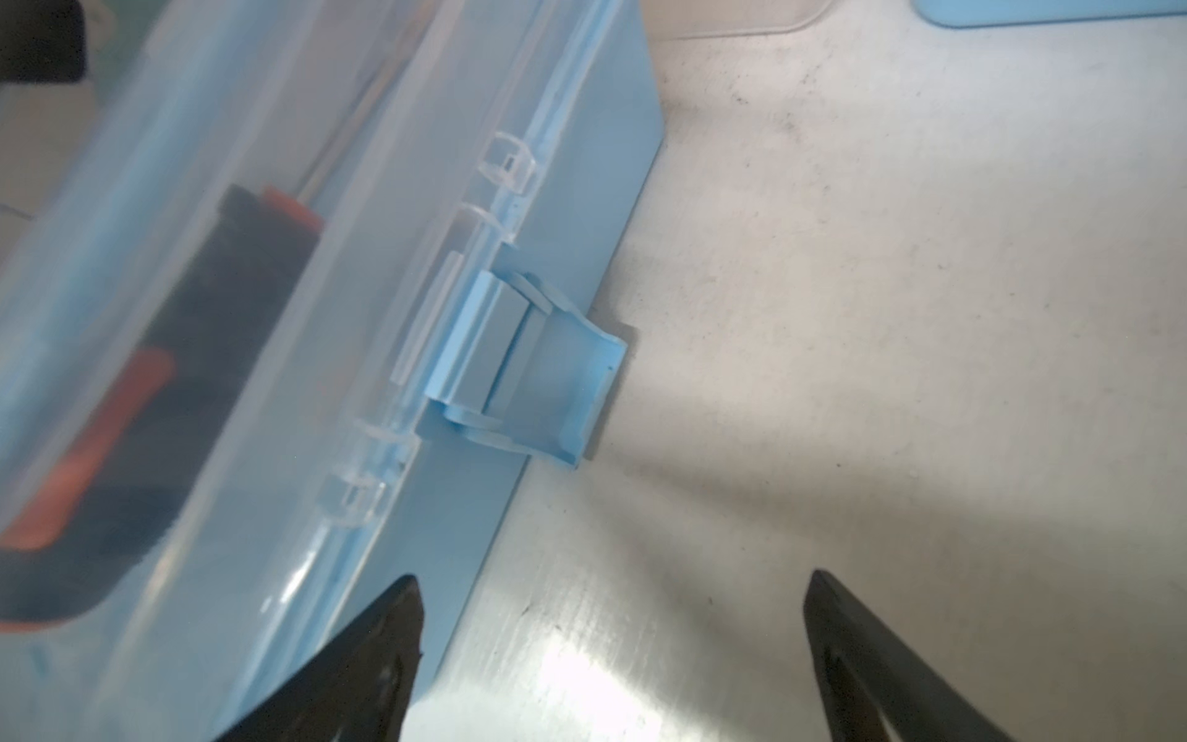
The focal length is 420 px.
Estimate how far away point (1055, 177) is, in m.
0.13
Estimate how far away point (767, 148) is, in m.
0.17
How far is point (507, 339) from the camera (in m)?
0.12
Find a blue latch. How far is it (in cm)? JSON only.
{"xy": [525, 372], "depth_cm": 12.8}
